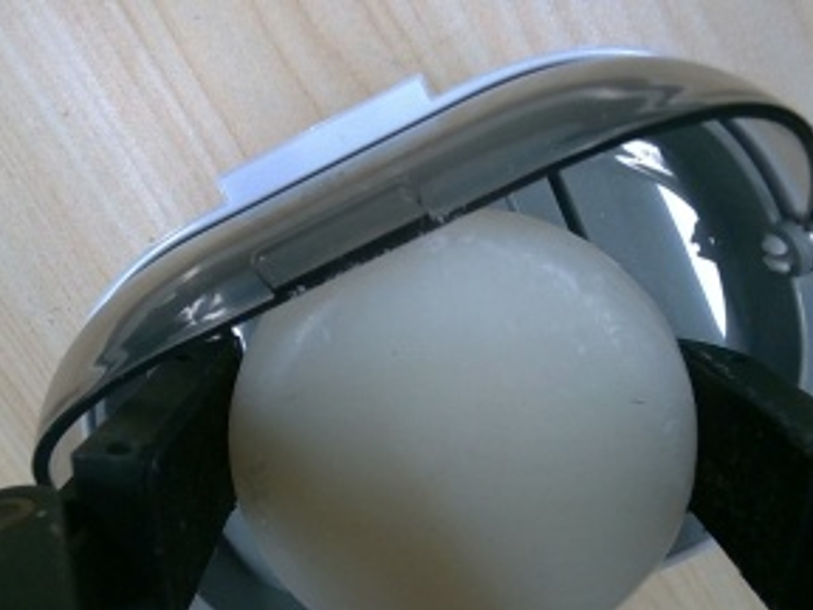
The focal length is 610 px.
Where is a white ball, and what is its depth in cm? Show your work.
Pixel: (464, 410)
Opposite edges: (263, 548), (676, 351)
Size in the image = √((676 − 263)² + (548 − 351)²) = 458 px
True size ≈ 6.3 cm
Depth = focal length × true size ÷ size in the image = 610 × 6.3 ÷ 458 = 8.4 cm
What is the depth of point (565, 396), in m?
0.078
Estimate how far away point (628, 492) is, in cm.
8.1
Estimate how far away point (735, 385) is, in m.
0.082
